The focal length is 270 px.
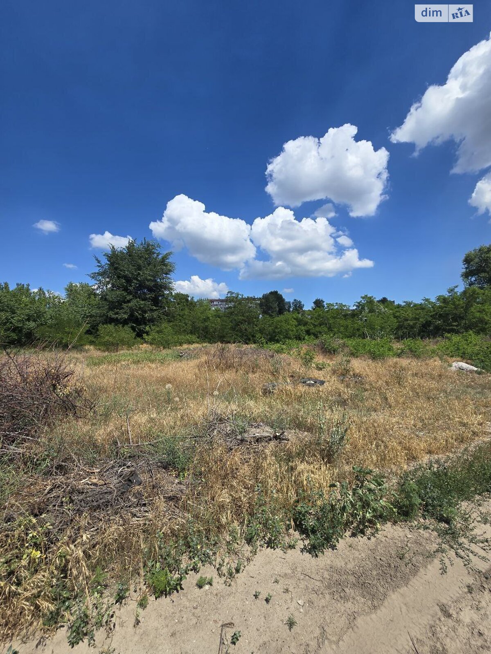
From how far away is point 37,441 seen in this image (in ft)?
10.8

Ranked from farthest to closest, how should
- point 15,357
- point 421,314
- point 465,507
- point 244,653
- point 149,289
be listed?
point 149,289 > point 421,314 > point 15,357 > point 465,507 > point 244,653

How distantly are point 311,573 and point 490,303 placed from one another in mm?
23215

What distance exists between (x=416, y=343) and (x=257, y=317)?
1085 centimetres

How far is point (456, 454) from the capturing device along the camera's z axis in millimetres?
3990

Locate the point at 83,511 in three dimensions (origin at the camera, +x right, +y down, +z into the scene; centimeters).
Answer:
(-144, 165, 239)

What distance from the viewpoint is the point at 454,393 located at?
691 cm

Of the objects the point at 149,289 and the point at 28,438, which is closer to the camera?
the point at 28,438

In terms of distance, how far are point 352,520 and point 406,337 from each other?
66.1 ft

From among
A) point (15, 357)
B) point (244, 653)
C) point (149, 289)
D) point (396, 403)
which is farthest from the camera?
point (149, 289)

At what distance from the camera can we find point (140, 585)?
2.04 m

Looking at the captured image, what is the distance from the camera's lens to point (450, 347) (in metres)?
13.1

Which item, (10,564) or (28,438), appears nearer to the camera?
(10,564)

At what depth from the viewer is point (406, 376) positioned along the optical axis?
828 centimetres

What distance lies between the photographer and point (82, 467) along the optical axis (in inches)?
111

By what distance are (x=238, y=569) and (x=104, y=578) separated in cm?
101

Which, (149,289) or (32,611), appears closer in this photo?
(32,611)

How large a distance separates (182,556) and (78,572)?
0.78m

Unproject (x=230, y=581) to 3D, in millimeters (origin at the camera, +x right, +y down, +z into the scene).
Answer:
(-120, 1986, 2092)

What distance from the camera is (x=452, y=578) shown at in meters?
2.08

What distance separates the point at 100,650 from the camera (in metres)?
1.67

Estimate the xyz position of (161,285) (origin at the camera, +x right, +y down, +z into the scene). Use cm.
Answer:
(-807, -395, 2572)

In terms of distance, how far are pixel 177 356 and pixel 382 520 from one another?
12204mm
